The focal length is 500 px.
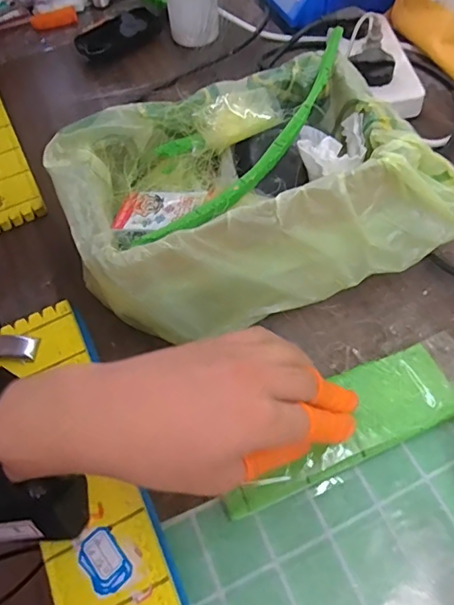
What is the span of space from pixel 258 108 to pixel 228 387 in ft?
0.77

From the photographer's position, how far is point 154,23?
613 mm

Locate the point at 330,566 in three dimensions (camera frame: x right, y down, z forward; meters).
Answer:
(0.065, 0.162, 0.330)

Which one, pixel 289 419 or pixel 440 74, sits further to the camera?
pixel 440 74

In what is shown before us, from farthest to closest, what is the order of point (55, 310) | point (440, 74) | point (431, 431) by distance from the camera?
point (440, 74) > point (55, 310) > point (431, 431)

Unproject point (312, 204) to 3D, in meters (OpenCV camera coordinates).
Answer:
(0.061, -0.072, 0.352)

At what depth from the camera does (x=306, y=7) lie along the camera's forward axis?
1.875 feet

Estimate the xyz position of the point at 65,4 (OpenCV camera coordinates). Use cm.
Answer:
(-22.3, -41.2, 64.9)

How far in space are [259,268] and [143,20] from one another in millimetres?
429

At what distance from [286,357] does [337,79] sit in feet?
0.82

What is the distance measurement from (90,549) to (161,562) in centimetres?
4.5

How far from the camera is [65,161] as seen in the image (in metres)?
0.39

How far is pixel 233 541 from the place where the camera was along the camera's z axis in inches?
13.27

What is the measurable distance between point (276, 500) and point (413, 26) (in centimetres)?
55.0

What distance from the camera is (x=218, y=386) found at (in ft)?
0.90

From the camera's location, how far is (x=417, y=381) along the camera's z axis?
370 mm

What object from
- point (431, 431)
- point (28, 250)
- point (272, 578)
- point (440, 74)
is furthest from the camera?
point (440, 74)

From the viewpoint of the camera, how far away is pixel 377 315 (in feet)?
1.36

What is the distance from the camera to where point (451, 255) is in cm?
44.0

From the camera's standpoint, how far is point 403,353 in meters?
0.38

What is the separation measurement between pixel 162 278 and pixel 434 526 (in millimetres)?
243

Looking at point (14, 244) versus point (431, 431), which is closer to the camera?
point (431, 431)

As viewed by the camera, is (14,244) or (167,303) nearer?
(167,303)
